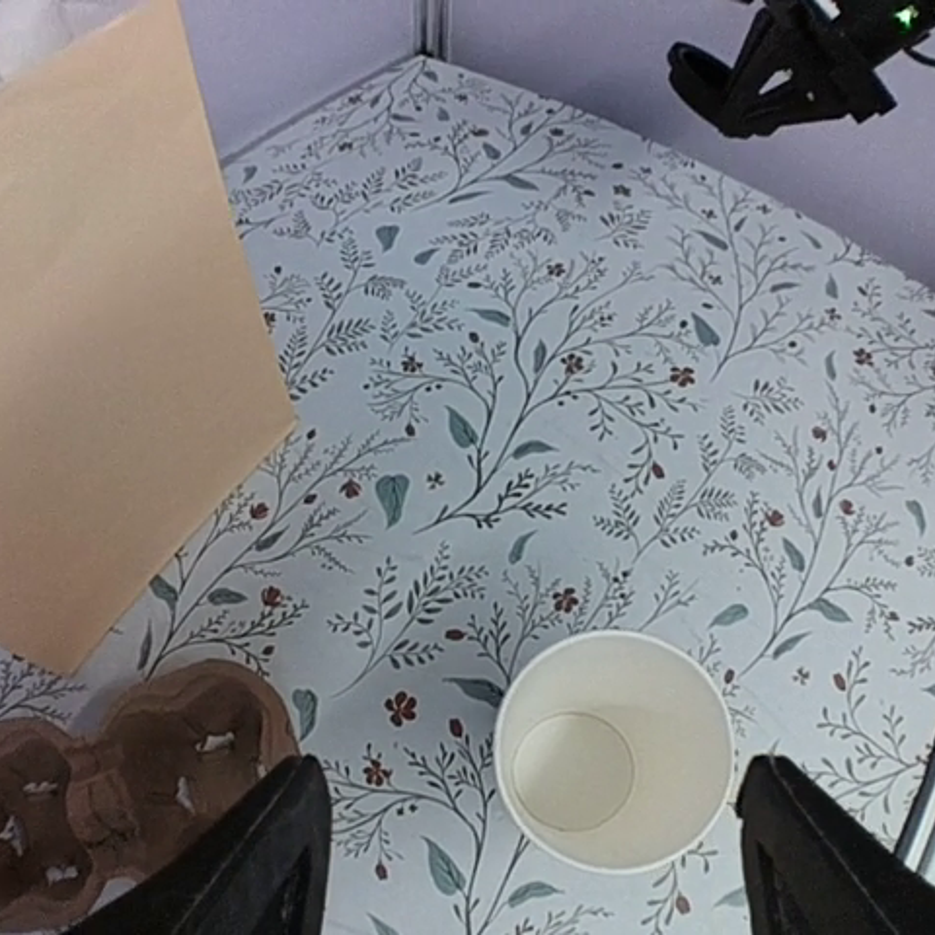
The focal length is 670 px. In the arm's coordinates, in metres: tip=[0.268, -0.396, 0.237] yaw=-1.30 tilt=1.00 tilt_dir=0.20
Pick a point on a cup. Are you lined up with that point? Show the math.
Cup: pixel (614, 739)
Going straight down, the gripper lands at: (481, 816)
Gap right in the picture ≈ 0.066 m
Gap up in the picture ≈ 0.040 m
Picture right, in the arm's axes = (cos(yaw), sin(yaw)) = (cos(-1.30), sin(-1.30)) = (0.267, -0.964)
Picture up, in the arm's axes = (-sin(yaw), cos(yaw)) = (0.964, 0.267)
Move = gap right * picture right + gap up * picture up = 0.066 * (0.267, -0.964) + 0.040 * (0.964, 0.267) = (0.056, -0.053) m
Goal = tip + move = (0.268, -0.396) + (0.056, -0.053) = (0.324, -0.449) m
Distance to move = sqrt(0.056^2 + (-0.053)^2) = 0.077 m
Lined up (within 0.02 m)? 0.077 >= 0.02, so no
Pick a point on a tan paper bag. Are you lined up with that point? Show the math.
Tan paper bag: pixel (100, 388)
Going straight down, the gripper lands at: (481, 816)
Gap right in the picture ≈ -0.170 m
Gap up in the picture ≈ 0.143 m
Picture right, in the arm's axes = (cos(yaw), sin(yaw)) = (cos(-1.30), sin(-1.30)) = (0.267, -0.964)
Picture up, in the arm's axes = (-sin(yaw), cos(yaw)) = (0.964, 0.267)
Move = gap right * picture right + gap up * picture up = -0.170 * (0.267, -0.964) + 0.143 * (0.964, 0.267) = (0.092, 0.202) m
Goal = tip + move = (0.268, -0.396) + (0.092, 0.202) = (0.360, -0.194) m
Distance to move = sqrt(0.092^2 + 0.202^2) = 0.222 m
Lined up (within 0.02 m)? 0.222 >= 0.02, so no
